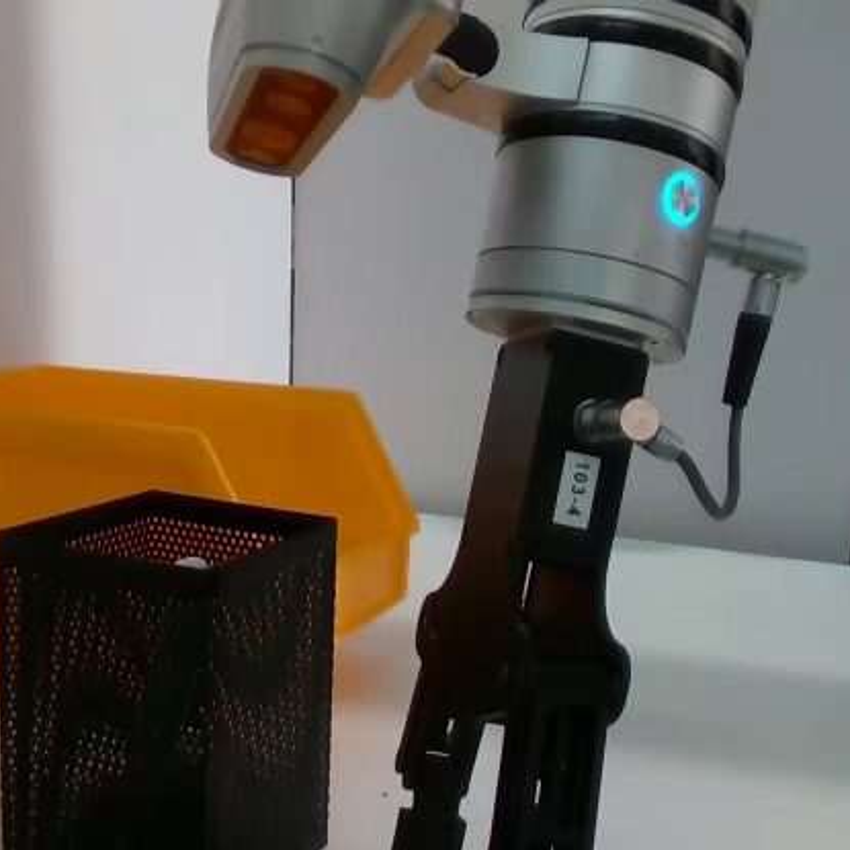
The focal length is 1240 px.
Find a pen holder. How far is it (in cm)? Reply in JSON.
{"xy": [166, 740], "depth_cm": 33.4}
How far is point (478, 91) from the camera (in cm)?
30.1
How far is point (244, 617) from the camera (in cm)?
33.9
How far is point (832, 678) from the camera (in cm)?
57.7
